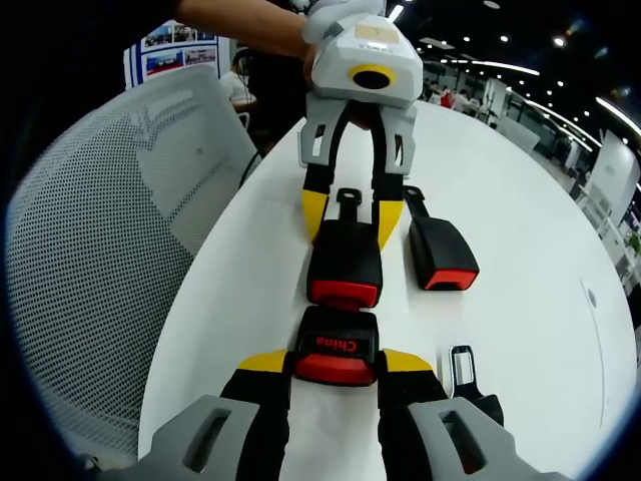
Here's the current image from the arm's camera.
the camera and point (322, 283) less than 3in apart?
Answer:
Nope
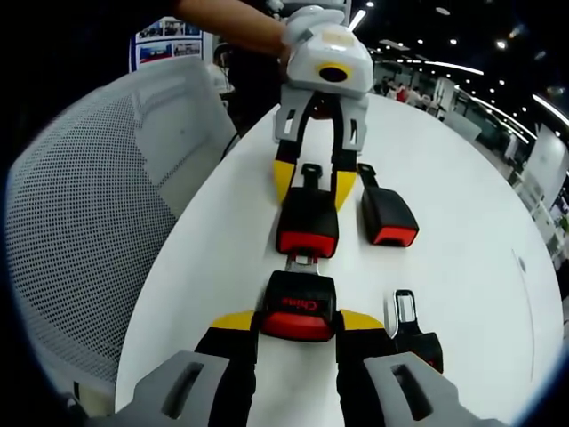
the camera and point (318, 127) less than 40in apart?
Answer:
Yep
